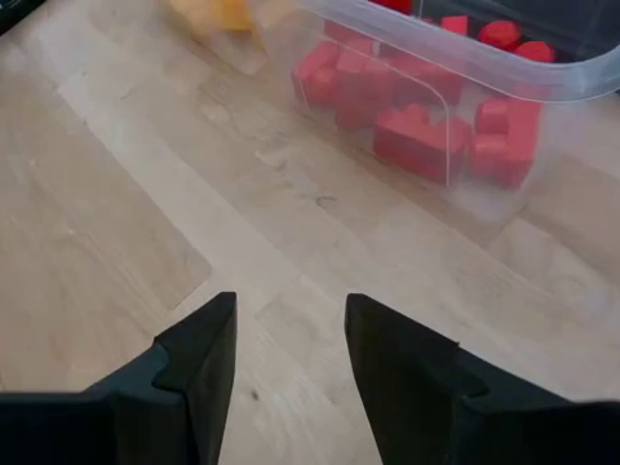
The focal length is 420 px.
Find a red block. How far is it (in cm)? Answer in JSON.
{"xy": [500, 34], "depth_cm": 30.9}
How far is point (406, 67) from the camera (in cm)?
22.5
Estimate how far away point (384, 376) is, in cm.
8.2
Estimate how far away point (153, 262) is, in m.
0.351
